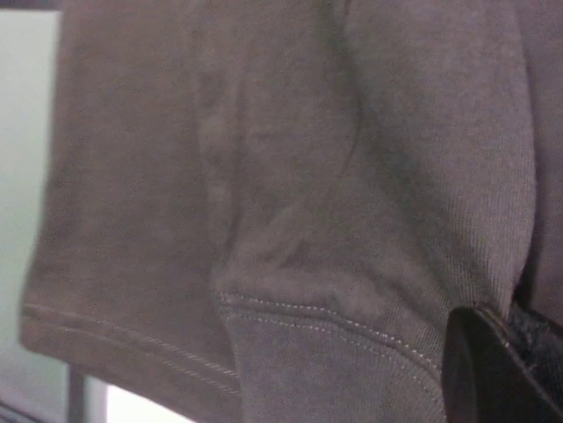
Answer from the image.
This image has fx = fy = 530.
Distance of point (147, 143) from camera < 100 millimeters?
No.
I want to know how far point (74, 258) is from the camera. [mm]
Point (74, 258) sits about 212 millimeters away.
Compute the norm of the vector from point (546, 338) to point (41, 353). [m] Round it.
That's roughly 0.20 meters.
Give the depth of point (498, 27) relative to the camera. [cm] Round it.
Approximately 13 centimeters.
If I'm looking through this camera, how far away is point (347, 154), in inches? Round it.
Approximately 6 inches.
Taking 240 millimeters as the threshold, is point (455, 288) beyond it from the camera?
No.
